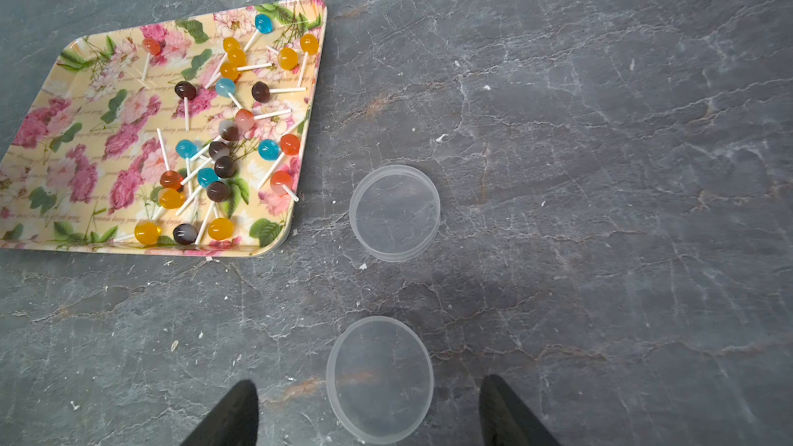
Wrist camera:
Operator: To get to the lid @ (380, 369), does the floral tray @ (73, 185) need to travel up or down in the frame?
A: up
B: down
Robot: B
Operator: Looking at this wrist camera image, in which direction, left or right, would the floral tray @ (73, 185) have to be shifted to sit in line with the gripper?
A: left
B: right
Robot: B
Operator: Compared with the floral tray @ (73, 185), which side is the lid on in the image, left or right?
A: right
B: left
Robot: A
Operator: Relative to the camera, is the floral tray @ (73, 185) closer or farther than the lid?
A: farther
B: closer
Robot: A
